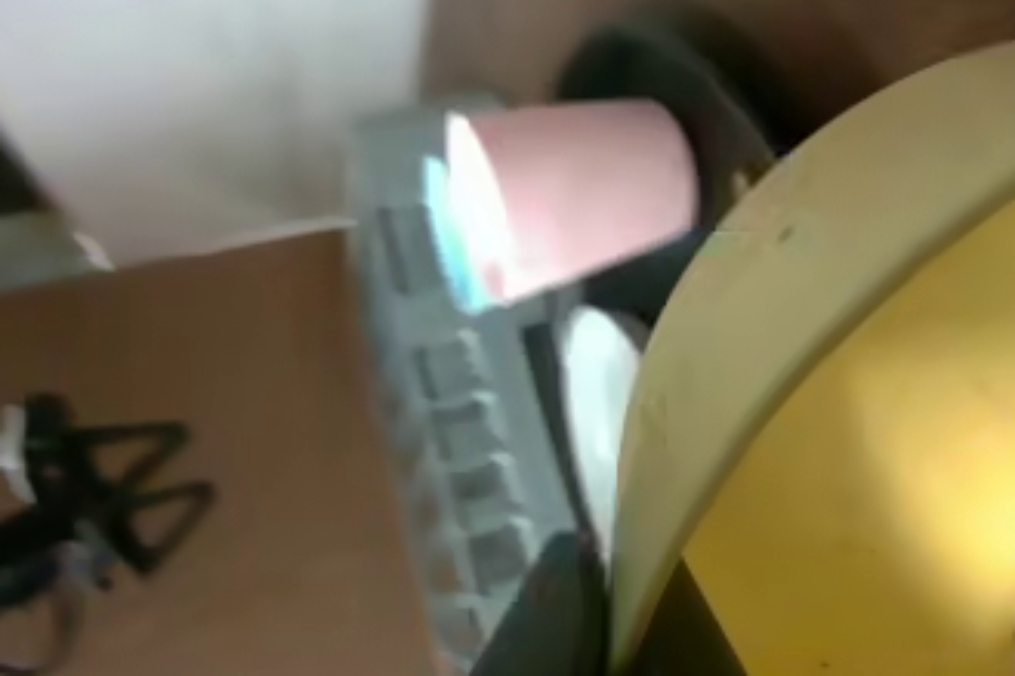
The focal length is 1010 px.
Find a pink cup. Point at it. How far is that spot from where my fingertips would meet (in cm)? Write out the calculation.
Where the fingertips would meet: pixel (606, 584), depth ~ 9.5 cm
Pink cup: pixel (572, 177), depth ~ 37.5 cm
Ahead = object depth - fingertip depth = 37.5 - 9.5 = 28.0 cm
Right of the fingertips ~ -1.3 cm
Down from the fingertips ~ -4.9 cm
Distance = sqrt(ahead**2 + right**2 + down**2) = sqrt(28.0**2 + (-1.3)**2 + (-4.9)**2) = 28.5 cm
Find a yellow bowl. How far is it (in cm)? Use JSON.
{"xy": [896, 547], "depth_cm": 13.5}
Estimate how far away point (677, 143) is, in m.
0.394
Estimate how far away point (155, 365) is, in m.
1.208
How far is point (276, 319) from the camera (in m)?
1.256
